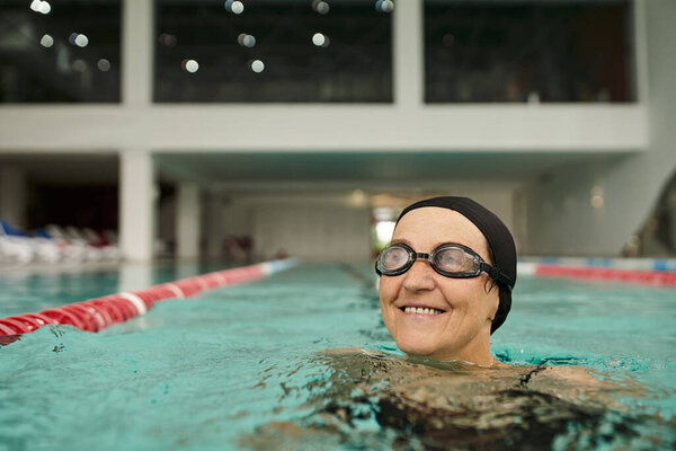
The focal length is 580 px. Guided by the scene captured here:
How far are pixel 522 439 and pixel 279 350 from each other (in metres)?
1.54

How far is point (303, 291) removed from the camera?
6.61m

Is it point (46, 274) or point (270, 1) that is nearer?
point (46, 274)

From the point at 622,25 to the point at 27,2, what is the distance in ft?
48.7

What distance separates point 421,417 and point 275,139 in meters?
13.1

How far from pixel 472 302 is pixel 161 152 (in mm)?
13521

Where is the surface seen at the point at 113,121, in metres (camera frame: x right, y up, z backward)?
(-5.37, 2.49, -13.78)

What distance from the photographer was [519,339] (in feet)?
10.2

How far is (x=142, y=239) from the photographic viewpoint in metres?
13.8

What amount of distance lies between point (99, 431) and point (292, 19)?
1518cm

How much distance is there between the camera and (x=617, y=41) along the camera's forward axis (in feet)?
47.8

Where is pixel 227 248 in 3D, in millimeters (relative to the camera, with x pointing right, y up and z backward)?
(-4548, -947, -23656)

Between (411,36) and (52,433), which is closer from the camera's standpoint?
(52,433)

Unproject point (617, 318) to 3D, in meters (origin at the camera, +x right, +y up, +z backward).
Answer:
(2.04, -0.68, -4.21)

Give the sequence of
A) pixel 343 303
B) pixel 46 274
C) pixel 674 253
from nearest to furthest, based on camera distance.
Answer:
pixel 343 303, pixel 46 274, pixel 674 253

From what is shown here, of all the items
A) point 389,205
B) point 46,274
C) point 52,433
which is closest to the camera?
point 52,433

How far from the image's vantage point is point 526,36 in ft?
49.9

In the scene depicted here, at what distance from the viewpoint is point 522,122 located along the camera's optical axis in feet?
45.5

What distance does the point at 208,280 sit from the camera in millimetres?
6605

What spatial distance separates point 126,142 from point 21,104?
2.71 m

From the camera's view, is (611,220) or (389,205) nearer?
(611,220)

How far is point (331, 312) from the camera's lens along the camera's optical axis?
4523 millimetres

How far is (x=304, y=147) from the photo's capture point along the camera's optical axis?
14.1 meters
